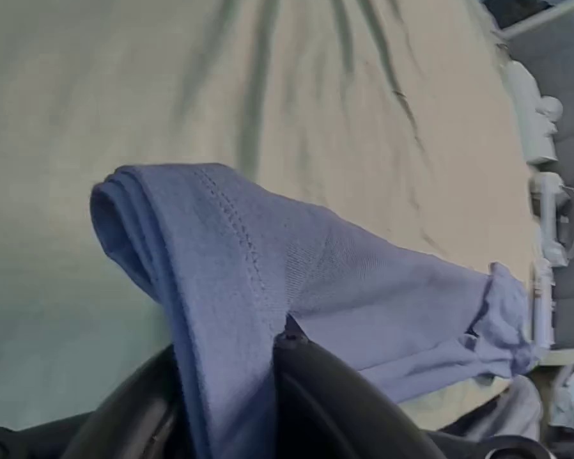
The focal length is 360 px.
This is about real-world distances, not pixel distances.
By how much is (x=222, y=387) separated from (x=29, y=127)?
0.433 ft

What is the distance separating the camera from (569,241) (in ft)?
2.760

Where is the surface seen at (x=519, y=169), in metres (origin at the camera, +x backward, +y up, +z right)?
(-0.751, 0.118, 0.559)

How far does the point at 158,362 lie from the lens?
3.23 inches

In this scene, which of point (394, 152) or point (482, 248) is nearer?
point (394, 152)

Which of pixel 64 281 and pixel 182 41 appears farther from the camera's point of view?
pixel 182 41

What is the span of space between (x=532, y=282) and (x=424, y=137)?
1.823ft

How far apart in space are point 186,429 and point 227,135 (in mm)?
159

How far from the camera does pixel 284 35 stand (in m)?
0.241

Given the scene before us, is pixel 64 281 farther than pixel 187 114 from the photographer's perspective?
No

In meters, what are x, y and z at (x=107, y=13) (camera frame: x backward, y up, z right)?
(-0.149, 0.110, -0.095)

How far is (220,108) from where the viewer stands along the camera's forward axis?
19.6cm

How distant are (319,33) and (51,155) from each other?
235mm

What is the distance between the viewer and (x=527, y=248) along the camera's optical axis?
0.684 metres

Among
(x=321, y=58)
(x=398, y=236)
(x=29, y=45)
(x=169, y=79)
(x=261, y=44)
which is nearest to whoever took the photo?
(x=29, y=45)

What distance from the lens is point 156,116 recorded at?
168 mm

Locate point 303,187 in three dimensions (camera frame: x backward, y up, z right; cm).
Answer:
(-23.4, 2.7, 1.1)

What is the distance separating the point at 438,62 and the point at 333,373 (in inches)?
21.06

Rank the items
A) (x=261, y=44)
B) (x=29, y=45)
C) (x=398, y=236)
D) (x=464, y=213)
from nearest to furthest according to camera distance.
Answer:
(x=29, y=45) < (x=261, y=44) < (x=398, y=236) < (x=464, y=213)

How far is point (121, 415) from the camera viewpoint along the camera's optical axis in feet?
0.206

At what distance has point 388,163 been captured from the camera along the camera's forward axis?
1.029ft

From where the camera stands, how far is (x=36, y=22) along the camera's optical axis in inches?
4.88

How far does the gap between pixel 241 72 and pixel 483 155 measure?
1.627 feet
